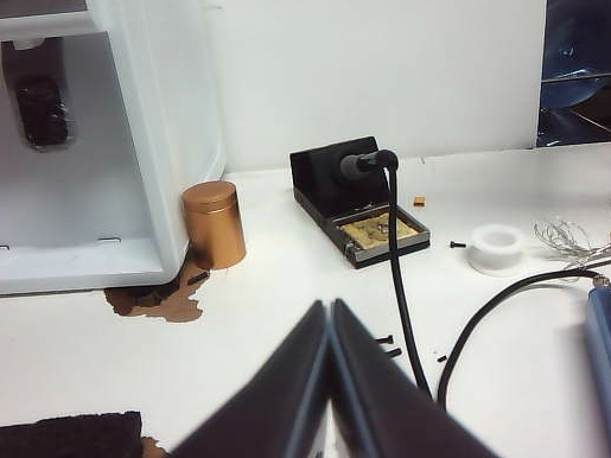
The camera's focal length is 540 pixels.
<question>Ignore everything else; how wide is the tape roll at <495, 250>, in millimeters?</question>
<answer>42 mm</answer>
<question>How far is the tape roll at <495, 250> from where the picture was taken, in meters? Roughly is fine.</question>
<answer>0.43 m</answer>
